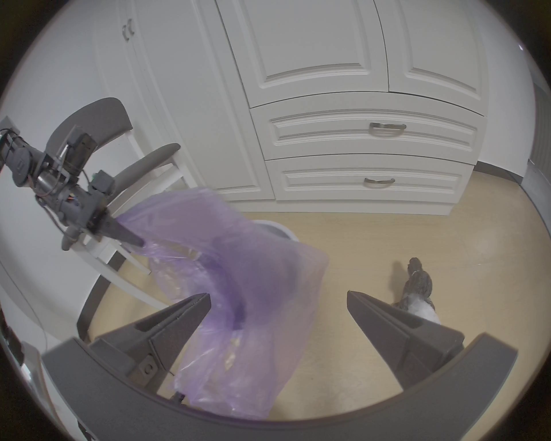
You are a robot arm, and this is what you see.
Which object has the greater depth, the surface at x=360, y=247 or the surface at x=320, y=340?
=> surface at x=360, y=247
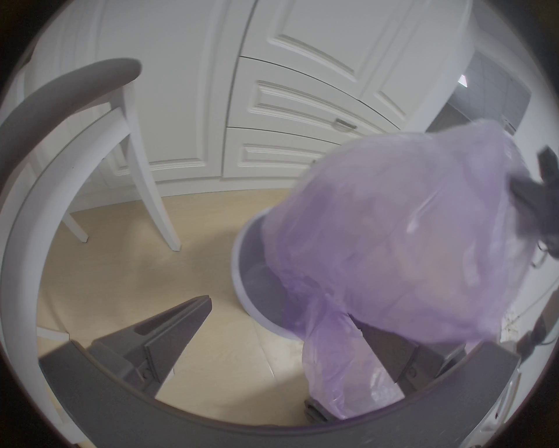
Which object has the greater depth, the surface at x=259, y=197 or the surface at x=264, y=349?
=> surface at x=259, y=197
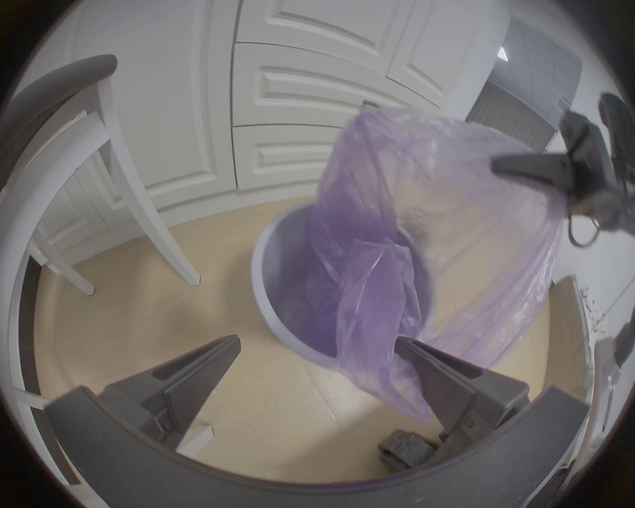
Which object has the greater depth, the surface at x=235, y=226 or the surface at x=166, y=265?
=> surface at x=235, y=226
